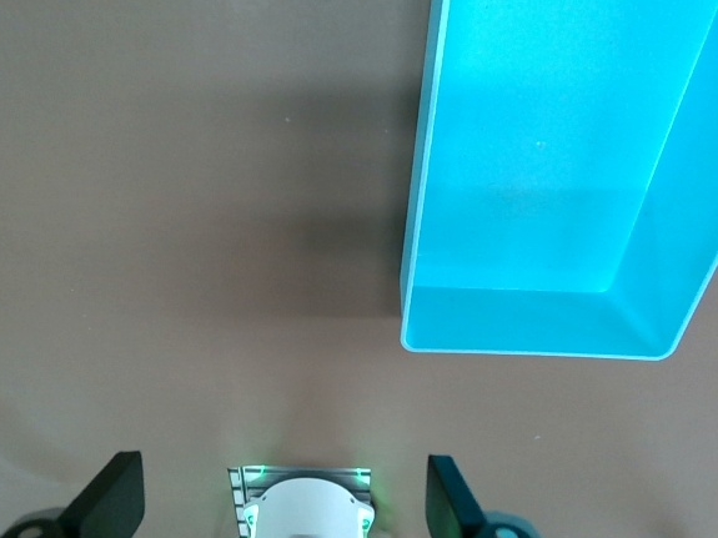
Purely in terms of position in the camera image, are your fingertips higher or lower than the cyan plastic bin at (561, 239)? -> lower
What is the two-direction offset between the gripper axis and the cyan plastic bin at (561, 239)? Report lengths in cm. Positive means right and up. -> 25.1, 7.5
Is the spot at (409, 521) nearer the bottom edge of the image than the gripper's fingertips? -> yes
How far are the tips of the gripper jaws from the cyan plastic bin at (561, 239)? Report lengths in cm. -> 41.3
